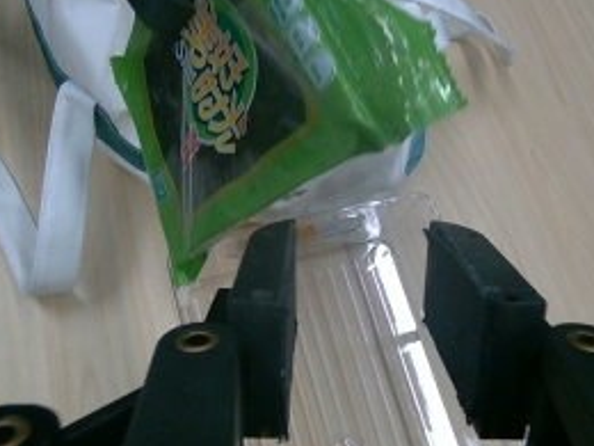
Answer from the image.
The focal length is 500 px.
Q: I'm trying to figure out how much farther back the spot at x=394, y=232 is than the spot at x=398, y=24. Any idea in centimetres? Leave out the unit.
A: 25.0
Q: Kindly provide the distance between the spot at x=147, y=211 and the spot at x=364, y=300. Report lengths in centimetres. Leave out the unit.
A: 16.2
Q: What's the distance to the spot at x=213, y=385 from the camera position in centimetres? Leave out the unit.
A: 6.1
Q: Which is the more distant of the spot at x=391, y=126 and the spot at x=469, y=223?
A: spot at x=469, y=223
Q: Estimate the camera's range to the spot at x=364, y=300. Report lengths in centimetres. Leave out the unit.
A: 34.2
